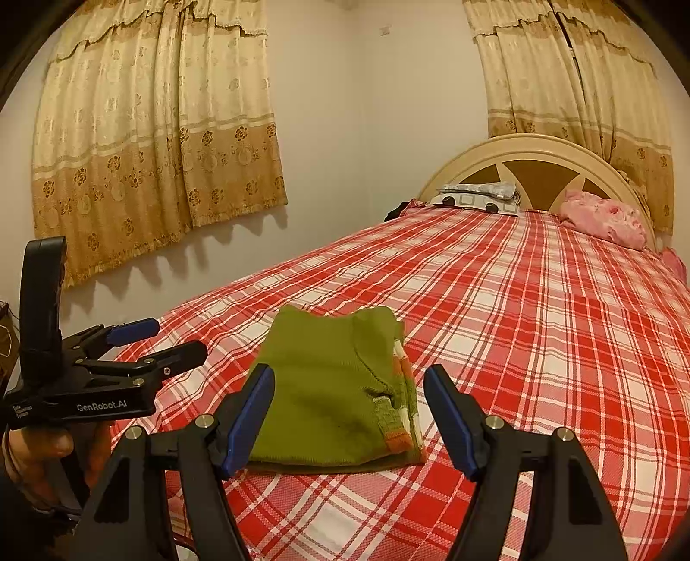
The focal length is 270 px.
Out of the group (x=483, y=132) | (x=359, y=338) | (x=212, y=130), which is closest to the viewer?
(x=359, y=338)

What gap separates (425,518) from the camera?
6.67 inches

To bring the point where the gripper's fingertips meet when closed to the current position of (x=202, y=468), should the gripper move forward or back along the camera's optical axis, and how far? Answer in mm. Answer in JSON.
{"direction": "back", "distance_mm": 69}

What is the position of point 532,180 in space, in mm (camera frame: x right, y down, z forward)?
(1281, -803, 1366)

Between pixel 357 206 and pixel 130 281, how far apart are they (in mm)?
1878

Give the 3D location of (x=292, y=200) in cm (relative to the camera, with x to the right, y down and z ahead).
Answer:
(-37.8, -68.4, 176.7)

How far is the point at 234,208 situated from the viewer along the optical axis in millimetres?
1402

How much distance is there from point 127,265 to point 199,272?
45.3 centimetres

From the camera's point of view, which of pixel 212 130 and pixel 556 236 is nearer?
pixel 556 236

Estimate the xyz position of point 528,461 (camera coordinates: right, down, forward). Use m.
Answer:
(0.063, 0.057, 0.062)

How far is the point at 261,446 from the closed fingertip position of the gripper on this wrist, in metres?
0.17

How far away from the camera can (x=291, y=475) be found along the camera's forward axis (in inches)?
9.00

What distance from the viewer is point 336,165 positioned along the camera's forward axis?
1987mm

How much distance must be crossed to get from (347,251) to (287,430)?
69.1 centimetres

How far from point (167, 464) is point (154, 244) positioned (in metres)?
1.40

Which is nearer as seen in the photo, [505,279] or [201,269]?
[505,279]

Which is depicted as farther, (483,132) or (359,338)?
(483,132)

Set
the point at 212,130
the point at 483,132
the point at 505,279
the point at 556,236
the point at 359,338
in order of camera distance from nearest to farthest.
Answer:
1. the point at 359,338
2. the point at 505,279
3. the point at 556,236
4. the point at 212,130
5. the point at 483,132

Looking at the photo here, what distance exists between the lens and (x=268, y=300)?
23.71 inches

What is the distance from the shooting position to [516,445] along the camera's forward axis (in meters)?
0.07

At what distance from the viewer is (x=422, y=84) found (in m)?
1.61

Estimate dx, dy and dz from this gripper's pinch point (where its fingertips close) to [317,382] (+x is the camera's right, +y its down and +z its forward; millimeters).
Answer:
(-33, 60, 161)

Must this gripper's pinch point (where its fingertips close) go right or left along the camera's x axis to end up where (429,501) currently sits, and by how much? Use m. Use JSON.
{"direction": "right", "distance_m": 0.077}

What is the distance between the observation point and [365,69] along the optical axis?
1833 mm

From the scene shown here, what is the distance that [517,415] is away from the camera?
255mm

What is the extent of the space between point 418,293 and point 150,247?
127.8cm

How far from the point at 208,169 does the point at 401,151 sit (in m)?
1.55
